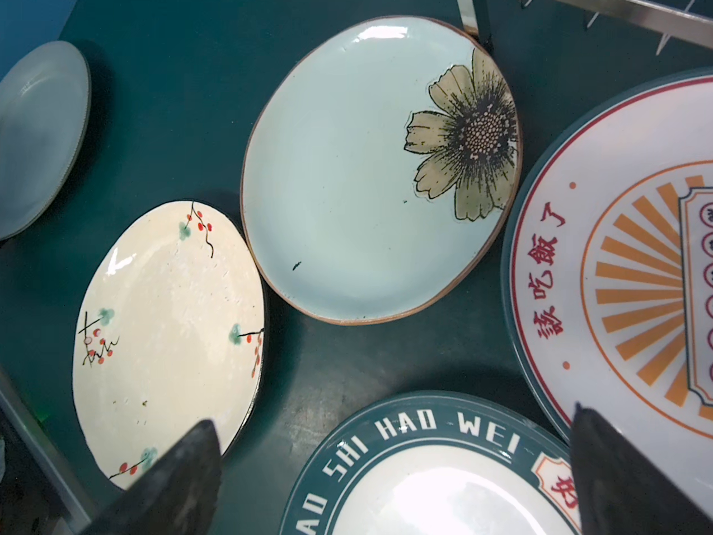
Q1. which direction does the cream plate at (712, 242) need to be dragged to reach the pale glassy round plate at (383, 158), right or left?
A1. left

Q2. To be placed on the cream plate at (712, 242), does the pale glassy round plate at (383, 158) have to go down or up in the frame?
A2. down

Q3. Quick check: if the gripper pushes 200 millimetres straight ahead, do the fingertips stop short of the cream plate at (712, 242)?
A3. No

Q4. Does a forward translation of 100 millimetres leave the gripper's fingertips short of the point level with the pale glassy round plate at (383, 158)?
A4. Yes

